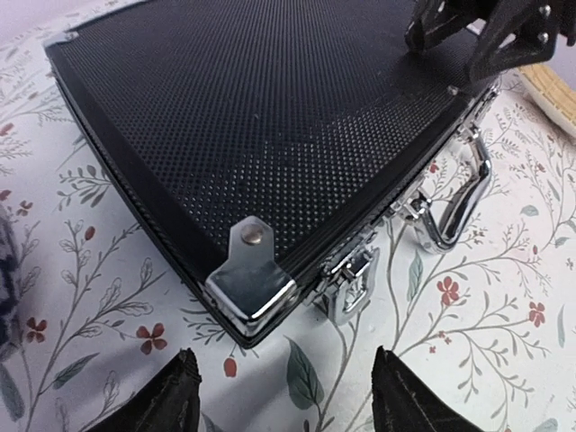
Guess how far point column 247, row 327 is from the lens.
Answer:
The depth is 2.7 inches.
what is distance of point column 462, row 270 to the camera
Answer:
Approximately 5.9 inches.
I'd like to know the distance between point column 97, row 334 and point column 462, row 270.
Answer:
7.4 inches
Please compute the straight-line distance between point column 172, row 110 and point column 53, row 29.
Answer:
Close to 13.9 inches.
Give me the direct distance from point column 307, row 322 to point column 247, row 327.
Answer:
About 2.6 inches.
